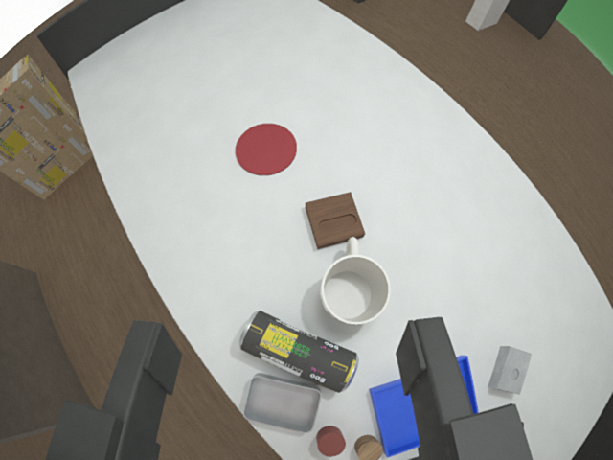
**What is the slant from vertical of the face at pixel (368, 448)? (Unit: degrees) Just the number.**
89

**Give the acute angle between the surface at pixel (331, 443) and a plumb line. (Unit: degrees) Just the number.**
90

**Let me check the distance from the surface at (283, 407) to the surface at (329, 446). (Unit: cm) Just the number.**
8

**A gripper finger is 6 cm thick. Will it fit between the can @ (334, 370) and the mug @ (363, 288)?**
no

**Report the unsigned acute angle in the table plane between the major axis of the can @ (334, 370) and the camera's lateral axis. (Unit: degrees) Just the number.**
24

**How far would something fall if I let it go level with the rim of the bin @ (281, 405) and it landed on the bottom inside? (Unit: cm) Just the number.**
2

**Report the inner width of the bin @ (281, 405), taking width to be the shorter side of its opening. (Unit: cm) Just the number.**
6

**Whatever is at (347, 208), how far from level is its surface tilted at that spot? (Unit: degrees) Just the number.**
1

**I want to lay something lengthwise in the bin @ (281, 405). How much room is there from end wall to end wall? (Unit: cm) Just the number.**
8

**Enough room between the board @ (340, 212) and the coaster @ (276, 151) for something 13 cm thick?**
no

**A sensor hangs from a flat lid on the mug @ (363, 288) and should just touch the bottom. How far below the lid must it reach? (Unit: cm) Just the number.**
6

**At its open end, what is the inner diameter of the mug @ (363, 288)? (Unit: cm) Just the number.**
7

